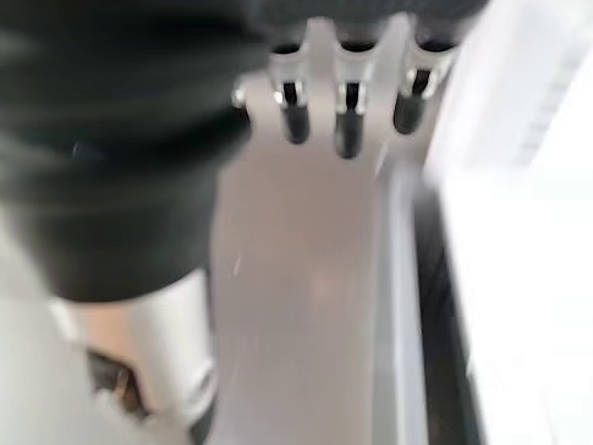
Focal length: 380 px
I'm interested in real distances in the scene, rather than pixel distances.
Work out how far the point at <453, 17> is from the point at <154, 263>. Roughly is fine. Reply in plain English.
Just about 9cm.
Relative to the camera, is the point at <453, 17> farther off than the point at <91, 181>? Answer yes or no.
Yes
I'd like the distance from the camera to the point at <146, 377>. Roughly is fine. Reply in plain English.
The point at <146, 377> sits about 11cm away.
